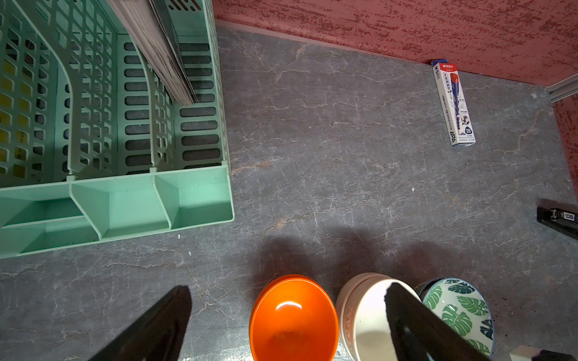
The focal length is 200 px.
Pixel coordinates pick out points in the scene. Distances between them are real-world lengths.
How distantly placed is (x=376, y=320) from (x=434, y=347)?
0.258 meters

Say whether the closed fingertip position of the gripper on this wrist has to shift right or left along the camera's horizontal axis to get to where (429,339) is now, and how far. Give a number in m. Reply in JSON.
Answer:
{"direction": "right", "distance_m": 0.047}

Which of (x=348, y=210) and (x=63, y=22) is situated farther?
(x=348, y=210)

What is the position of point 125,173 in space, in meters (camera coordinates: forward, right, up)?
(0.303, -0.242, 0.008)

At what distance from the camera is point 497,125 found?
1.569 ft

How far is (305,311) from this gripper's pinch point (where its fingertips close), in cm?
23.3

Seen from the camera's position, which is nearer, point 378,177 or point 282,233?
point 282,233

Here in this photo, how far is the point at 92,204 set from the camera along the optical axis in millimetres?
243

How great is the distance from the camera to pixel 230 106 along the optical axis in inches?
14.23

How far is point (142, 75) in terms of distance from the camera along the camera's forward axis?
34.0 cm

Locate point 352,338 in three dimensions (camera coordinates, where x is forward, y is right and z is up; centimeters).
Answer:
(24.2, 7.8, -17.9)

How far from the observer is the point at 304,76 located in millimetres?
404

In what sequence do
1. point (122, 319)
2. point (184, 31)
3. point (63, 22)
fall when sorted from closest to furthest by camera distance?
point (63, 22) → point (122, 319) → point (184, 31)

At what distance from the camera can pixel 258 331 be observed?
25.7cm

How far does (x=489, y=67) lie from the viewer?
511 mm

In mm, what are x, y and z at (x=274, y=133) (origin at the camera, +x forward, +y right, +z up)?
(368, -23, 77)

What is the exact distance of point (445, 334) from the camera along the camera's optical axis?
2.51 inches

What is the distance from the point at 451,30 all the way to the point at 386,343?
21.94 inches

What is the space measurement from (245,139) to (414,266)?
374 millimetres

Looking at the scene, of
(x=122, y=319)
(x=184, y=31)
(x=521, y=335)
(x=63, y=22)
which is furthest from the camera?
(x=521, y=335)

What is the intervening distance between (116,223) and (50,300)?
0.403ft

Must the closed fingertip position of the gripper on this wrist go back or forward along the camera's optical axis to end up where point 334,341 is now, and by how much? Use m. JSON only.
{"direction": "forward", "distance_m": 0.157}

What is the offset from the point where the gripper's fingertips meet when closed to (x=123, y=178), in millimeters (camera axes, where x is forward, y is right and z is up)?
(131, -183, 51)

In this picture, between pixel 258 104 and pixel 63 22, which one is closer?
pixel 63 22

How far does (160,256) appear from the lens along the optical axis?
296mm

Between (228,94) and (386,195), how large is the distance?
345 mm

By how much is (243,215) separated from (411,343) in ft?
0.911
